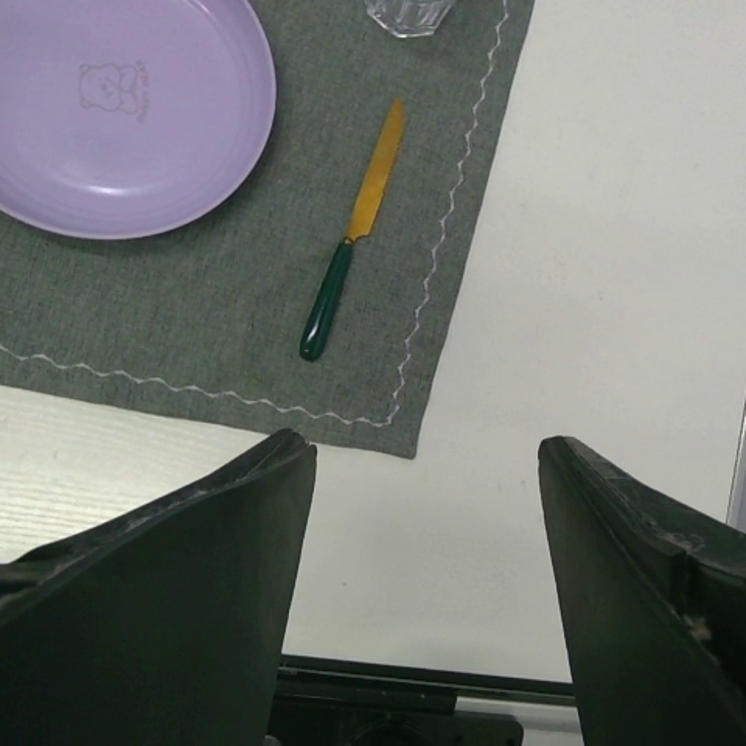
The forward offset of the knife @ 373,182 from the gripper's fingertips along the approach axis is 11 inches.
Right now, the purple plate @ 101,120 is 14 inches from the gripper tips.
